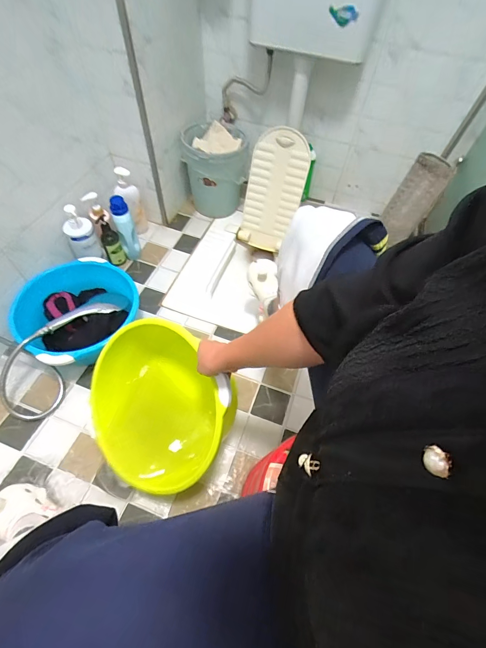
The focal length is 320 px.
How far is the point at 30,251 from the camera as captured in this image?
3.002ft

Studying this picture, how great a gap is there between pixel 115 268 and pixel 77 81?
21.34 inches

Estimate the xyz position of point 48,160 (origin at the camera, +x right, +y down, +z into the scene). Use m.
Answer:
(-0.539, -0.456, 0.876)

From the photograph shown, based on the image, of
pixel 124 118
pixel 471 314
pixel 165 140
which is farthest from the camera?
pixel 165 140

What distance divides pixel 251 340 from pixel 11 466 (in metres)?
0.751

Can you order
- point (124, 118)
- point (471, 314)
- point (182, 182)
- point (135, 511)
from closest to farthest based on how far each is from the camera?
point (471, 314) < point (135, 511) < point (124, 118) < point (182, 182)

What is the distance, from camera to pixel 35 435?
2.672 feet

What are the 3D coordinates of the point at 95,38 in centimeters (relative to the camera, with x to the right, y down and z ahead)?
(-38.9, -75.3, 83.2)

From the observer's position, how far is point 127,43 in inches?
33.49

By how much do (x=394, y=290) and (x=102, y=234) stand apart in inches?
41.36

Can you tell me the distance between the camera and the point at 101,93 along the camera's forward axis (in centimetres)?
94.8

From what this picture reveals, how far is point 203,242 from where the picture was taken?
4.170 feet

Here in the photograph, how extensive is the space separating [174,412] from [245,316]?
40.8cm

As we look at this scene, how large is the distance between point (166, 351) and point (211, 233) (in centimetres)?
65.0

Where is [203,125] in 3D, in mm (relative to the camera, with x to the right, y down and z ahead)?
(-156, -789, 1254)

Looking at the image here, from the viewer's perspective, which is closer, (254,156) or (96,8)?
(96,8)

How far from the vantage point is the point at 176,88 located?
3.674 ft

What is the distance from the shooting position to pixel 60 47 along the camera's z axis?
2.752 feet

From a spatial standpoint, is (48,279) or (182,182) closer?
(48,279)

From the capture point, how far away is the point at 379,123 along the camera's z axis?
3.678 feet

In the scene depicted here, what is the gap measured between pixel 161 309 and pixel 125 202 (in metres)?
0.394

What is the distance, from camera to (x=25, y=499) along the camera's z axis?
66.5cm
